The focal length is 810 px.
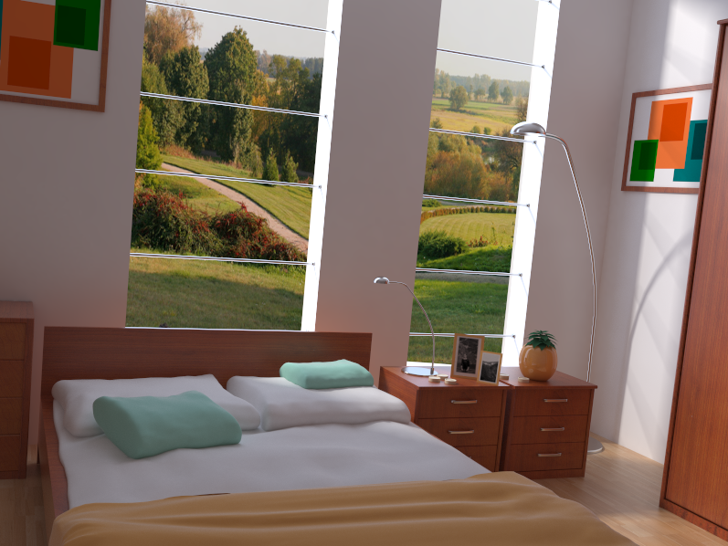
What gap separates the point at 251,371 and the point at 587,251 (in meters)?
2.03

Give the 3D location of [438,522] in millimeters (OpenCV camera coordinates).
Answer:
(196, 656, 2143)

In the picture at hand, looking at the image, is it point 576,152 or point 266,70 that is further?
point 266,70

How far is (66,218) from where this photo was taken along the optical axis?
3.36 metres

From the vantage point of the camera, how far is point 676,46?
411 centimetres

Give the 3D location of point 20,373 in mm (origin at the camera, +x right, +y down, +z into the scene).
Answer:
(-1290, 379, 2984)

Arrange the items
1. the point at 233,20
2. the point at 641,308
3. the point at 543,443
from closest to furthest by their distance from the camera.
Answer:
the point at 543,443 < the point at 641,308 < the point at 233,20

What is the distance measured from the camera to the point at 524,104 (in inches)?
240

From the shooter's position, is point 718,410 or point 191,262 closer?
point 718,410

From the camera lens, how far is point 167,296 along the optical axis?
18.6 ft

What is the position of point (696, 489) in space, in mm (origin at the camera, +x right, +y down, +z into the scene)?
(1315, 859, 3285)

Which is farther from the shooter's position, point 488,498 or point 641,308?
point 641,308

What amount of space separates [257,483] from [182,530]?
469 mm

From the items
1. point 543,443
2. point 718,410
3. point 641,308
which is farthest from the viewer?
point 641,308

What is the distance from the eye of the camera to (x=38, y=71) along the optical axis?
325 cm

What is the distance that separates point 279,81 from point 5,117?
110 inches

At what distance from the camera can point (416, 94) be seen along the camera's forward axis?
13.0 ft

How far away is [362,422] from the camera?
3.11 meters

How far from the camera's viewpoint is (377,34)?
3831mm

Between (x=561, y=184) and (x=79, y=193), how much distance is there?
245 cm

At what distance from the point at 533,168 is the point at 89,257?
2.33 meters

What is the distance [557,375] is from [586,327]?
2.60 feet

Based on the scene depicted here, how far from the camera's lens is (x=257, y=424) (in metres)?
2.94
